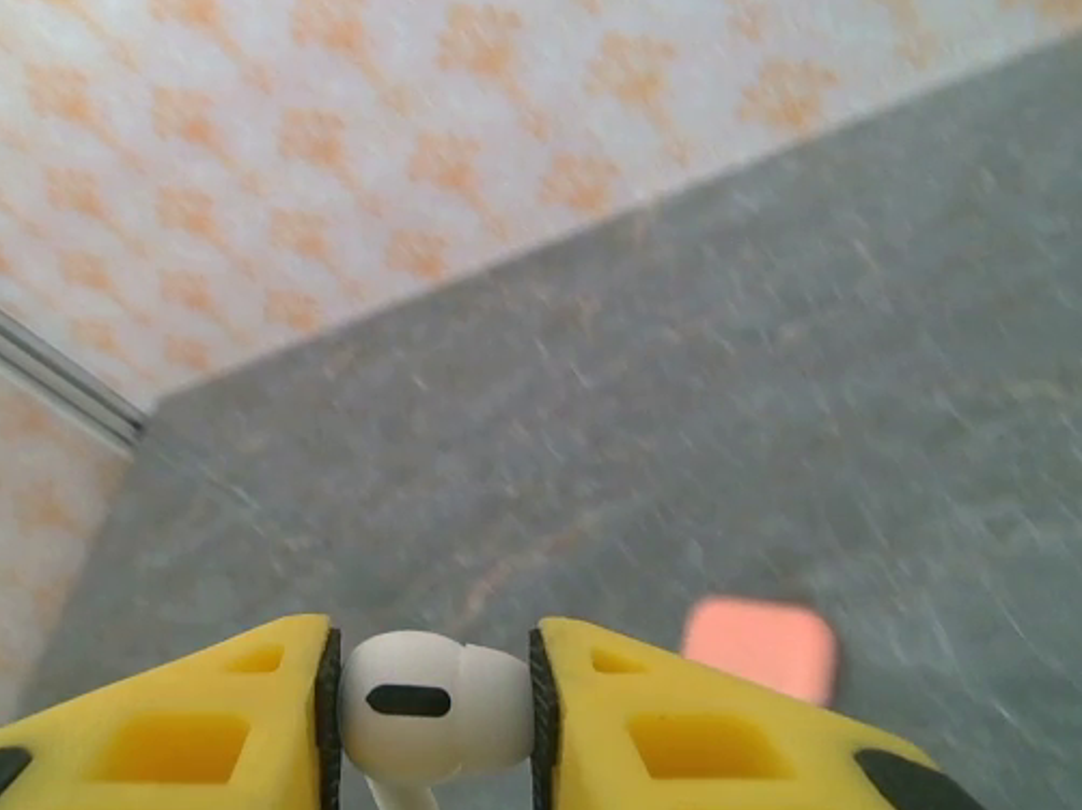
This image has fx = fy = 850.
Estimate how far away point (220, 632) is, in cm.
57.9
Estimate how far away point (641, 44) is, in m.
0.50
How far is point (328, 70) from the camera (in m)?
0.55
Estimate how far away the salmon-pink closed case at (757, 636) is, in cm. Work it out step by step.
Actual size ≈ 5.9 cm
Edges: (690, 612), (836, 665)
Size in pixels = √((836 − 690)² + (665 − 612)²) = 155 px
Distance from the camera = focal length × actual size ÷ size in pixels = 850 × 5.9 ÷ 155 = 32.4 cm
